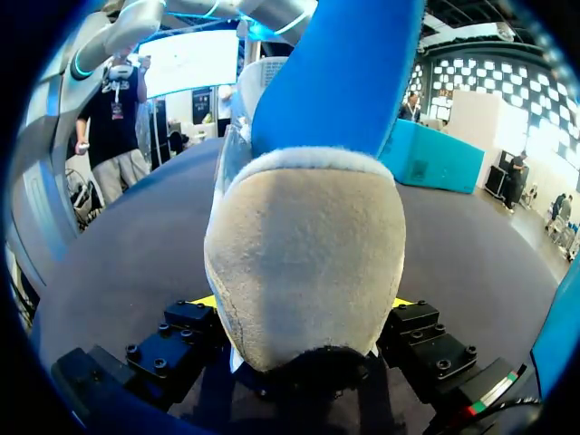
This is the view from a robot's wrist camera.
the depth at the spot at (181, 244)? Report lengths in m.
0.183m
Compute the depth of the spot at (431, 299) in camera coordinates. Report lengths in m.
0.138m
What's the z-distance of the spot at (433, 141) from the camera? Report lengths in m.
0.318m
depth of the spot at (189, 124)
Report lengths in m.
3.297m
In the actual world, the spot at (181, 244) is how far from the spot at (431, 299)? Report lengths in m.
0.265m
